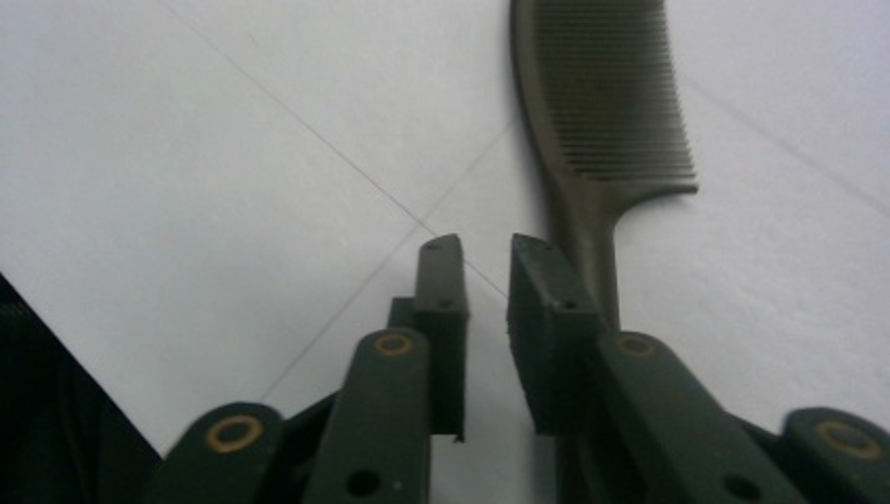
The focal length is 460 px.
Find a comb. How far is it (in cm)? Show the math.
Pixel: (590, 53)
Opposite edges: (544, 168), (685, 143)
Size in pixels = sqrt((685 - 544)**2 + (168 - 143)**2) = 143 px
Actual size ~ 4.6 cm
Distance = focal length * actual size / size in pixels = 460 * 4.6 / 143 = 14.8 cm
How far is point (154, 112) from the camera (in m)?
0.165
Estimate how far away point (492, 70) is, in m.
0.154
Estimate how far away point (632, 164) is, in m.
0.139
